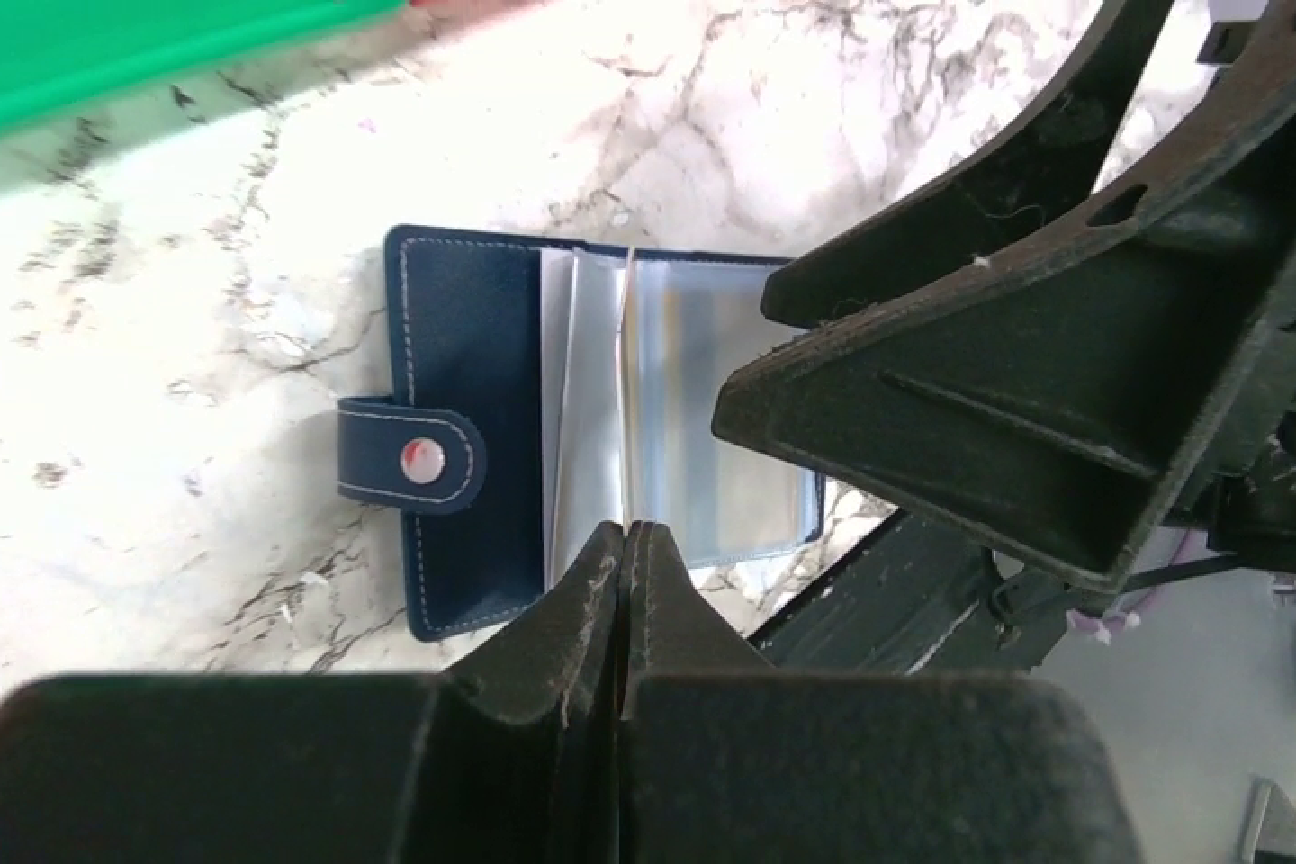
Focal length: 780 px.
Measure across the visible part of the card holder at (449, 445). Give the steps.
True size ≈ 10.4 cm
Edges: (427, 640), (501, 234)
Apparent size = √((501 − 427)² + (640 − 234)²) = 413 px
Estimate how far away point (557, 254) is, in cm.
21.0
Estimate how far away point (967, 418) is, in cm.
14.5
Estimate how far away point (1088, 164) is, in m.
0.195
